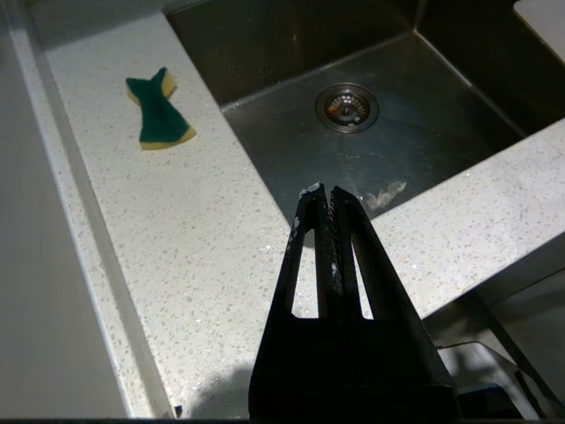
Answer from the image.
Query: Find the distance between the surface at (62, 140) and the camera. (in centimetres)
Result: Estimated at 36.7 cm.
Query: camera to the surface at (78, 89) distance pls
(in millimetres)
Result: That's 434 mm.
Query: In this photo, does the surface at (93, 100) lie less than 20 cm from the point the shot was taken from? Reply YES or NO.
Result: NO
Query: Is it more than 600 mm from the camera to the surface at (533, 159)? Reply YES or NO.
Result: NO
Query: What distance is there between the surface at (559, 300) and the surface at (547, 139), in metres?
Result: Best guess: 0.525 m.
